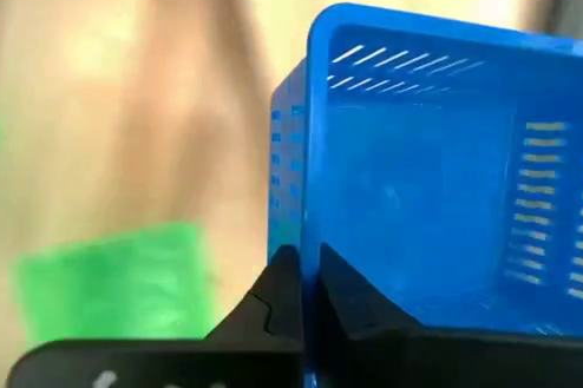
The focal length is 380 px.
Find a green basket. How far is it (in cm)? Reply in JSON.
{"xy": [119, 288], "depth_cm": 31.5}
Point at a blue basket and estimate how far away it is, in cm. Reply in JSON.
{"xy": [450, 122], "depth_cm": 20.5}
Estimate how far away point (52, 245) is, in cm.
29.1
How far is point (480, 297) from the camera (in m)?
0.216
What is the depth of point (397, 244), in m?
0.204
